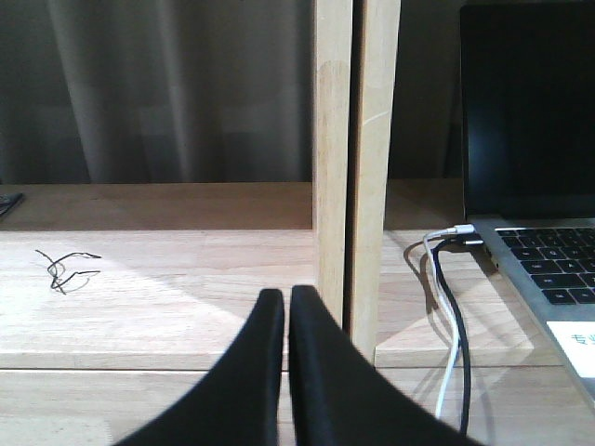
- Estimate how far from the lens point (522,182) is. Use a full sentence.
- The range from the camera to point (522,182) is 0.470 meters.
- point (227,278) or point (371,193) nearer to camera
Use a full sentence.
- Between point (227,278) and point (371,193), the one closer to the camera is point (371,193).
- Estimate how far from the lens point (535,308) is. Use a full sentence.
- In camera coordinates, point (535,308) has a depth of 0.347 meters.
